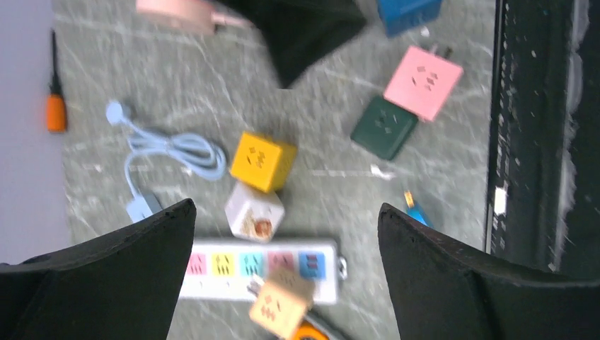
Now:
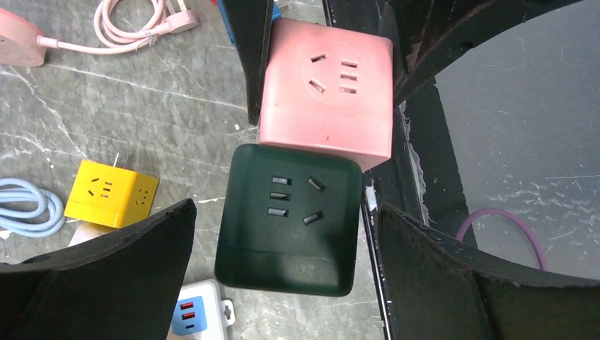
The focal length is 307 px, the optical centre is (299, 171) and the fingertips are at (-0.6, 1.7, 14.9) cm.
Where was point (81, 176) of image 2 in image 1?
[242, 144]
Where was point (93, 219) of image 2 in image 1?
[250, 182]
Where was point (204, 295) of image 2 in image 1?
[325, 252]
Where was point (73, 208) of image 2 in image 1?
[236, 169]
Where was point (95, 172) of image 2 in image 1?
[252, 143]
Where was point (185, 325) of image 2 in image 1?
[310, 273]
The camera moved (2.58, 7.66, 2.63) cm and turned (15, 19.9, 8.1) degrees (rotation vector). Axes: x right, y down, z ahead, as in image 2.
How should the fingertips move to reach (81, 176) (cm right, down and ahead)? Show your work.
Same point in image 1: (242, 144)
Lens distortion: small
With the camera's turn undone = (242, 144) rotated by (-15, -19.9, -8.1) degrees = (119, 246)
Parallax in y = 246 - 176 = 70 px
Pixels from centre = 246 - 171 = 75 px
Depth = (focal length * move down - pixels from centre * move ahead) / parallax = (307 * 7.66 - 75 * 2.63) / 70 = (2351.62 - 197.25) / 70 = 2154.37 / 70 = 30.8 cm
Right of the camera ~ -22.2 cm
Down from the camera ~ 0.4 cm
Offset = (right, down, depth) - fingertips = (-22.2, 0.4, 30.8) - (-0.6, 1.7, 14.9) = (-21.6, -1.3, 15.9) cm
Between the fingers? no
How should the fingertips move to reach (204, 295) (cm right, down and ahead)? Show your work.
Same point in image 1: (325, 252)
Lens distortion: small
With the camera's turn undone = (325, 252) rotated by (-15, -19.9, -8.1) degrees = (232, 354)
Parallax in y = 354 - 295 = 59 px
Pixels from centre = 354 - 171 = 183 px
Depth = (focal length * move down - pixels from centre * move ahead) / parallax = (307 * 7.66 - 183 * 2.63) / 59 = (2351.62 - 481.29) / 59 = 1870.33 / 59 = 31.7 cm
Right of the camera = (x - centre x) * depth / focal length = (204 - 299) * 31.7 / 307 = -9.8 cm
Down from the camera = (y - centre y) * depth / focal length = (295 - 171) * 31.7 / 307 = 12.8 cm
Offset = (right, down, depth) - fingertips = (-9.8, 12.8, 31.7) - (-0.6, 1.7, 14.9) = (-9.2, 11.1, 16.8) cm
Between the fingers? no
